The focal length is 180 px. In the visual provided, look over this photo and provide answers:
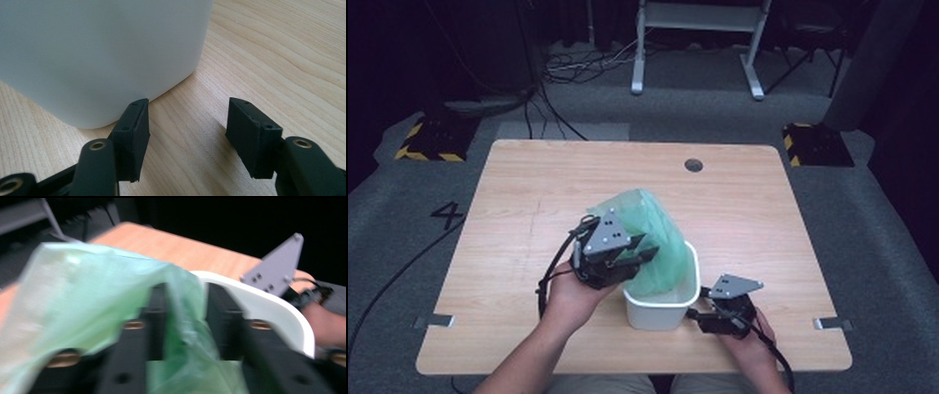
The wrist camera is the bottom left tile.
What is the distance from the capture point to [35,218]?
5.405 ft

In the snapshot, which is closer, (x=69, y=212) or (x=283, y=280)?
(x=283, y=280)

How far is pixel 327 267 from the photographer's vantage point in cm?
87.3

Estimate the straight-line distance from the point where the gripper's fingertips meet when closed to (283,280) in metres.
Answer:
0.15

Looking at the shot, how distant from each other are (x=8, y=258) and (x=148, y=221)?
1.36 metres

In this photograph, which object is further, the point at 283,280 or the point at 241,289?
the point at 283,280

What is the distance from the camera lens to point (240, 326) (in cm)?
7.9

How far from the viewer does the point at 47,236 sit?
189.2cm

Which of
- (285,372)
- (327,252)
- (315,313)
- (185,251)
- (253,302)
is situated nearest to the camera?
(285,372)

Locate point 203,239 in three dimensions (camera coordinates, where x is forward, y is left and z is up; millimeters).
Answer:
(1178, -202, 379)

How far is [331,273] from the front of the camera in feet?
2.88

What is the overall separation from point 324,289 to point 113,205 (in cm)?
269.2

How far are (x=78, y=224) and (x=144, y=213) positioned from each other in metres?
1.11

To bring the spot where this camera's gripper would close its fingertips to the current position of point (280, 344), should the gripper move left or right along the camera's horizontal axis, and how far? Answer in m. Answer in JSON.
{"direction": "right", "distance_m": 0.029}

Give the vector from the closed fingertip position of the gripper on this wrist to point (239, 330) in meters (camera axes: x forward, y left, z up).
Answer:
(-0.034, -0.020, -0.008)

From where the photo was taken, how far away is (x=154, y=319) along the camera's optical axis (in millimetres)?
79

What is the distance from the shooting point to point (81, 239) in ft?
6.00

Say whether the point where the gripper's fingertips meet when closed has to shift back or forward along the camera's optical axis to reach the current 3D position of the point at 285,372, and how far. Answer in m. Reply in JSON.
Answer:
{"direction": "back", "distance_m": 0.062}

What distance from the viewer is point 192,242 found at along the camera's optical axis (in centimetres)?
53.0

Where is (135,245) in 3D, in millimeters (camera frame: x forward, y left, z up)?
(525, 113, 150)

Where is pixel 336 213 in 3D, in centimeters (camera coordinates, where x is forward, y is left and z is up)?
(72.8, -67.4, 34.3)

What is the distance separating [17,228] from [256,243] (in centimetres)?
213.6

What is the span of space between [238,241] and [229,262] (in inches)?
26.16

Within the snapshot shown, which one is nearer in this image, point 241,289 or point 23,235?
point 241,289

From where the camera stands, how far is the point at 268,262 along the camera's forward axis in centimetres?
21.2

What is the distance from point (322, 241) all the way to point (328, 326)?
79.4 centimetres

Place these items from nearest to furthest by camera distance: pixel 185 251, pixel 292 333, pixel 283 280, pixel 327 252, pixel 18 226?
pixel 292 333
pixel 283 280
pixel 185 251
pixel 327 252
pixel 18 226
